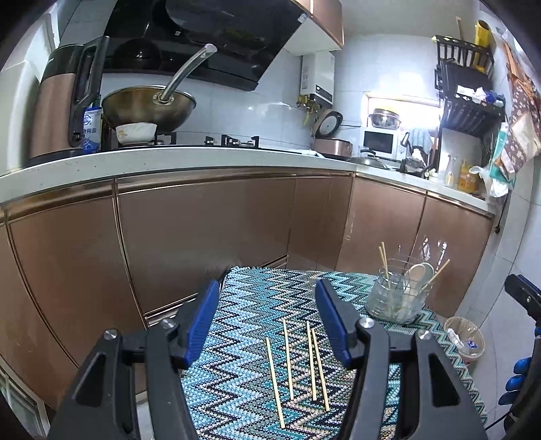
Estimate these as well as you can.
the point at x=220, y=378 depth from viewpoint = 27.4 cm.
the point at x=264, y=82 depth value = 112.0 cm.
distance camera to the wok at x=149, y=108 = 42.3 cm.
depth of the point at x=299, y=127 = 148.9 cm.
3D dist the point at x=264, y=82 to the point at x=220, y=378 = 147.3 cm.
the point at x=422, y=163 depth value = 116.4 cm.
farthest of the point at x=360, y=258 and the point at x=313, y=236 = The point at x=360, y=258.
